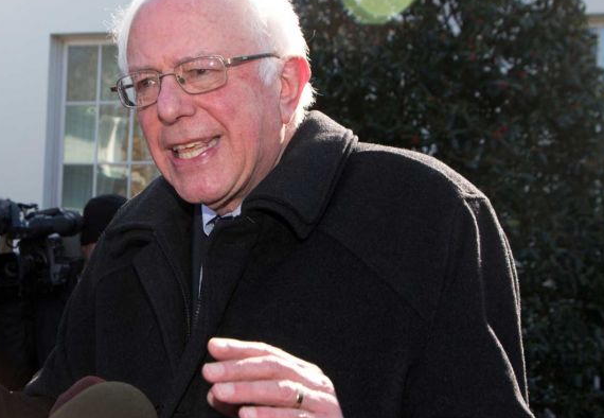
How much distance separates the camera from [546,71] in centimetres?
543

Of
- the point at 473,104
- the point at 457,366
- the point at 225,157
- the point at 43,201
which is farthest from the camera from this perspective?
the point at 43,201

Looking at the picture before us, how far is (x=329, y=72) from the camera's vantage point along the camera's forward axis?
5.47 metres

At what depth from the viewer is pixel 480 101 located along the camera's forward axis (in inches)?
219

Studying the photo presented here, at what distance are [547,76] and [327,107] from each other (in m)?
1.21

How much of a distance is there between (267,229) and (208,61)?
369 millimetres

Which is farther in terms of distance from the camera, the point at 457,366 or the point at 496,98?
the point at 496,98

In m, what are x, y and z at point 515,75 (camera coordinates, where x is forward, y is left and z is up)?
(5.44, -1.17, 0.73)

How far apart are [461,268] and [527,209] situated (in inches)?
144

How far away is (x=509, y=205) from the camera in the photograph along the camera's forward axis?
527cm

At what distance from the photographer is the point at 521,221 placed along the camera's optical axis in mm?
5316

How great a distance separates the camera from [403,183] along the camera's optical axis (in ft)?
6.39

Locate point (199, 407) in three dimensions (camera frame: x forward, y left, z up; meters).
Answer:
(1.92, 0.21, -0.40)

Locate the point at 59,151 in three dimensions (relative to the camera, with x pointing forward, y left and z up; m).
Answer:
(9.18, 2.33, 0.56)

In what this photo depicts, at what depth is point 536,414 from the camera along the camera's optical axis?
211 inches

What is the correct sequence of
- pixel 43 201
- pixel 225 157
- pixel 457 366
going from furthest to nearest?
pixel 43 201
pixel 225 157
pixel 457 366

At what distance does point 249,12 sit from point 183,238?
527 millimetres

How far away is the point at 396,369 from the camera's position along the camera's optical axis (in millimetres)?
1759

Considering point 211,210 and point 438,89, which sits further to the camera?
point 438,89

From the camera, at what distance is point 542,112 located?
5399mm

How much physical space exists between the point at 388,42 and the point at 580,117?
3.72 ft

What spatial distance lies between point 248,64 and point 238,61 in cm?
3

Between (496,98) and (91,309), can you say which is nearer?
(91,309)
